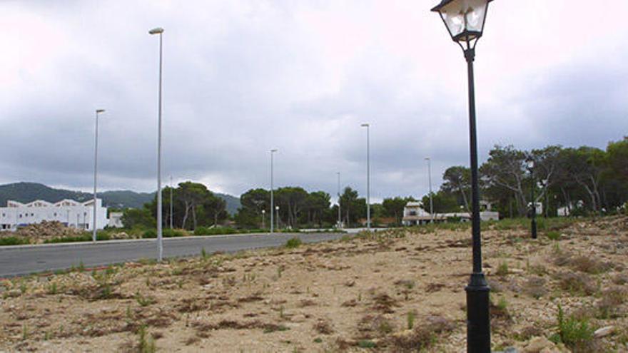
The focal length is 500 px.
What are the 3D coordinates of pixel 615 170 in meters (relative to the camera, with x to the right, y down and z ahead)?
(16.96, -0.32, 28.23)

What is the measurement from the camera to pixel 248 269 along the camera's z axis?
1323 cm

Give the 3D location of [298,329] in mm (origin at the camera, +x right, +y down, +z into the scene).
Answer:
(-207, 2066, 6758)

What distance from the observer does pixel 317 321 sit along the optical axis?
283 inches

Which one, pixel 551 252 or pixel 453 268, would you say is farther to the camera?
pixel 551 252

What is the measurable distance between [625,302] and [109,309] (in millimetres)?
8338

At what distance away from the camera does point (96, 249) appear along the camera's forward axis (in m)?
27.1

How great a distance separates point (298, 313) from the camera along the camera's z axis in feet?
25.5

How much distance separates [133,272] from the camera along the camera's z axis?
43.6ft

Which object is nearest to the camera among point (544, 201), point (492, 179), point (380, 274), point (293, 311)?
point (293, 311)

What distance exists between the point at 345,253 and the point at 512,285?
781 centimetres

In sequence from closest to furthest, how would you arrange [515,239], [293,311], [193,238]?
[293,311] < [515,239] < [193,238]

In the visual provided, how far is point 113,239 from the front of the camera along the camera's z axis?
37.3 m

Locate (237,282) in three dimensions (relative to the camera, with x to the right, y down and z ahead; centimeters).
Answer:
(-168, 234, 1111)

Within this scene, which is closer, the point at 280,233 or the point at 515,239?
the point at 515,239

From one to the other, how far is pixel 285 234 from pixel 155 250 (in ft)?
85.7

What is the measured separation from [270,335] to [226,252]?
14705mm

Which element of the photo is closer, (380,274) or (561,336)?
(561,336)

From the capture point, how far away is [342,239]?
25.0 metres

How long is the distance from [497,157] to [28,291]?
152 feet

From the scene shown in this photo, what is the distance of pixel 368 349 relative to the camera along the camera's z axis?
231 inches

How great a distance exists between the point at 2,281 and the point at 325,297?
8.79m

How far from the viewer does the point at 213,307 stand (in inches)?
328
